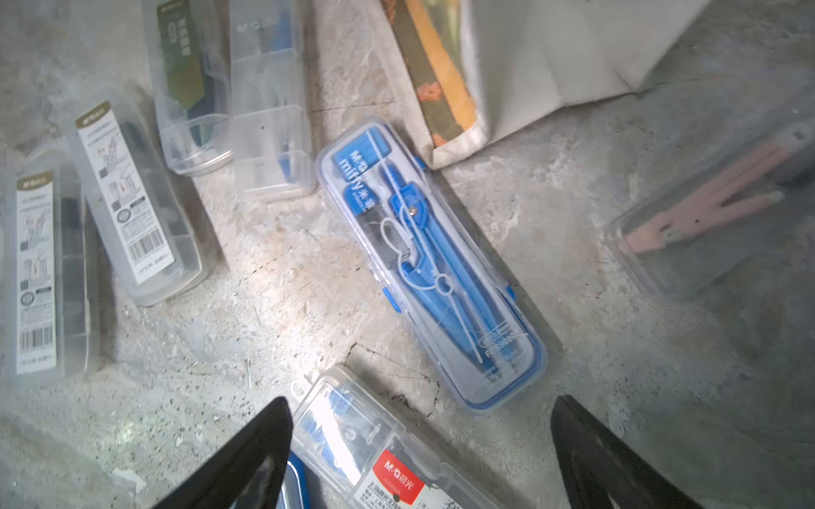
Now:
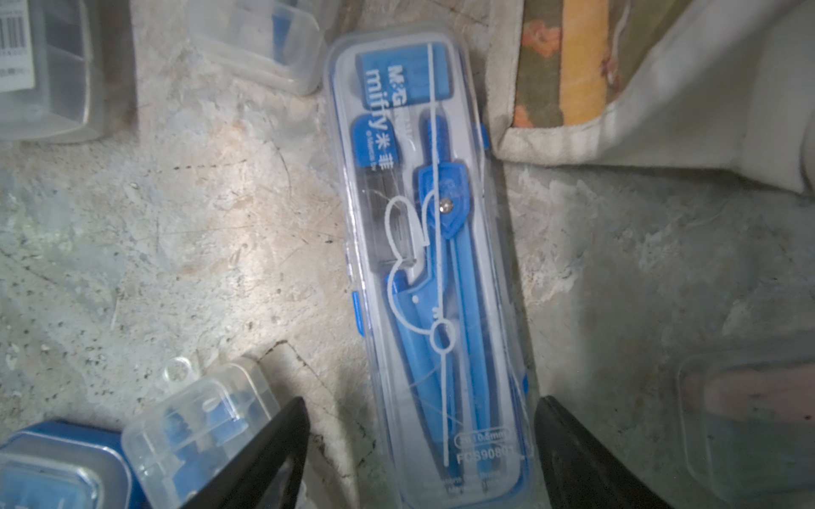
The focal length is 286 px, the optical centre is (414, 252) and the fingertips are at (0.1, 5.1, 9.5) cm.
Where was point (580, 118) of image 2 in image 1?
[470, 122]
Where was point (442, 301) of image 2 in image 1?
[435, 264]
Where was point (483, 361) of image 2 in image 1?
[475, 287]
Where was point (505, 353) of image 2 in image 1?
[487, 278]
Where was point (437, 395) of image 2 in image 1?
[456, 321]
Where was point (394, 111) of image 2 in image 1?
[363, 175]
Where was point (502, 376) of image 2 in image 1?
[491, 291]
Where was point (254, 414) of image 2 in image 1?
[354, 391]
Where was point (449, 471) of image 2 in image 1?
[485, 365]
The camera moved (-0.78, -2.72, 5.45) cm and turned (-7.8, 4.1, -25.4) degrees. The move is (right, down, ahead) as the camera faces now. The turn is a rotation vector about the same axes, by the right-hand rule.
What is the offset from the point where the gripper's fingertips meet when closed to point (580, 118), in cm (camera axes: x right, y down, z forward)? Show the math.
In image 1: (470, 122)
Lens distortion: small, but non-square pixels can throw off triangulation
Depth by eye ≈ 10.7 cm
Right of the camera ≈ 6.2 cm
Down from the camera ≈ -4.7 cm
From the fingertips = (right, down, depth) − fingertips = (6.2, -4.7, 10.7) − (0.1, 5.1, 9.5) = (6.1, -9.8, 1.2) cm
Would closing now pinch that exact spot? no
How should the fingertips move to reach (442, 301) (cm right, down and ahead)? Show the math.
In image 1: (435, 264)
Lens distortion: small
Without the rotation = (435, 264) rotated by (7.8, -4.1, 25.4) degrees = (416, 230)
Parallax in y = 230 − 301 = -71 px
Pixels from centre = 230 − 252 = -22 px
Depth = (focal length × move down − pixels from centre × move ahead) / parallax = (286 × (-2.72) − (-22) × 5.45) / (-71) = (-777.92 − (-119.9)) / (-71) = -658.02 / (-71) = 9.3 cm
Right of the camera = (x − centre x) × depth / focal length = (442 − 414) × 9.3 / 286 = 0.9 cm
Down from the camera = (y − centre y) × depth / focal length = (301 − 252) × 9.3 / 286 = 1.6 cm
From the fingertips = (right, down, depth) − fingertips = (0.9, 1.6, 9.3) − (0.1, 5.1, 9.5) = (0.8, -3.5, -0.2) cm
Would closing now pinch that exact spot? no
